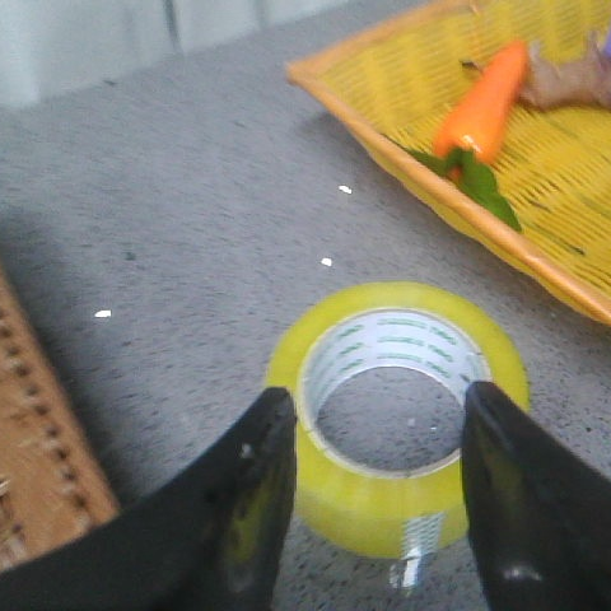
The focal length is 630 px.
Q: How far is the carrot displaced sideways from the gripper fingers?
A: 63mm to the right
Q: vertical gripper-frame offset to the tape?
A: 89mm down
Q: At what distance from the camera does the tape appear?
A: 231mm
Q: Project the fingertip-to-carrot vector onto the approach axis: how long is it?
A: 294mm
